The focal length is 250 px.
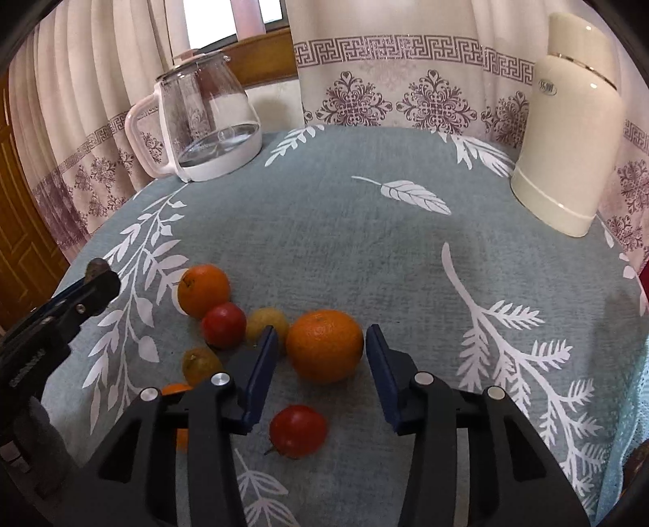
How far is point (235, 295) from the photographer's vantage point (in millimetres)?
175

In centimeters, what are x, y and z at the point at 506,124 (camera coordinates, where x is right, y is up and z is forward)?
(36.0, 28.1, 32.8)

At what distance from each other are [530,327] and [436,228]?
0.357 feet

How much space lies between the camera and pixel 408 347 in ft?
0.432

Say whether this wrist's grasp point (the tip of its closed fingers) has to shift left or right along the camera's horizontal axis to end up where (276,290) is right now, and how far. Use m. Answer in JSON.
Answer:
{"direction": "left", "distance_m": 0.033}

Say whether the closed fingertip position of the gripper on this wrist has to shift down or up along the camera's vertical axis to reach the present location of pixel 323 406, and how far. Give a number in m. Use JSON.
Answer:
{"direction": "down", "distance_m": 0.037}

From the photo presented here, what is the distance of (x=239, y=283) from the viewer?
181 millimetres

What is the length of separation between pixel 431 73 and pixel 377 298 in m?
0.405

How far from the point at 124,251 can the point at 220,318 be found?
21.1cm

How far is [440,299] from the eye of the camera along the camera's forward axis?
148 mm

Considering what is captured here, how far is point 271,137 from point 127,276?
327 millimetres

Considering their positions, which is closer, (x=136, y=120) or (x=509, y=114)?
(x=136, y=120)

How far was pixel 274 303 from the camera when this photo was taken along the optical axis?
0.544 feet

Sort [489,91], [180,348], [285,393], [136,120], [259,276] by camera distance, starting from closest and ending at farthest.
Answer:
[285,393] → [180,348] → [259,276] → [136,120] → [489,91]

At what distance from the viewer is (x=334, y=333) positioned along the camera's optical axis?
0.369 ft

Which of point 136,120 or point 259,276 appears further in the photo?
point 136,120

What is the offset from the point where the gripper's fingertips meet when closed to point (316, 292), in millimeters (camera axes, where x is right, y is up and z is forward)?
(-5, 19, 38)

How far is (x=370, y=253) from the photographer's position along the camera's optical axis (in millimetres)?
181

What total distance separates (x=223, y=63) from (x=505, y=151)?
446mm

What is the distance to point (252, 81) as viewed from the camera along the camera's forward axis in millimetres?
419

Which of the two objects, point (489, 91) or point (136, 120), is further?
point (489, 91)

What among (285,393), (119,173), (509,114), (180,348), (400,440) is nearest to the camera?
(400,440)

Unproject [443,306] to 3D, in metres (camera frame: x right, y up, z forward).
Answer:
(0.076, -0.025, 0.144)

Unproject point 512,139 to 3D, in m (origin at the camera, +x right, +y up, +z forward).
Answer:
(0.373, 0.252, 0.335)

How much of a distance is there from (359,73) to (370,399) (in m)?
0.475

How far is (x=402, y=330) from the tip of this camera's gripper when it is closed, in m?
0.047

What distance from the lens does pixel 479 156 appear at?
10.87 inches
